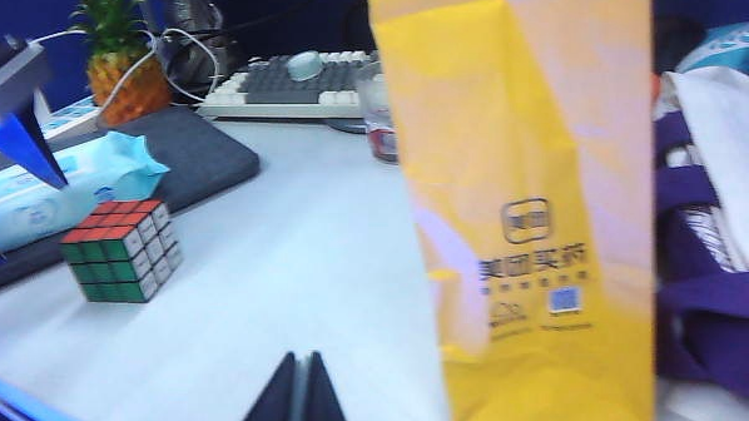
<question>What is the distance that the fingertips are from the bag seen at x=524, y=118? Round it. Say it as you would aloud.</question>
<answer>Fifteen centimetres</answer>
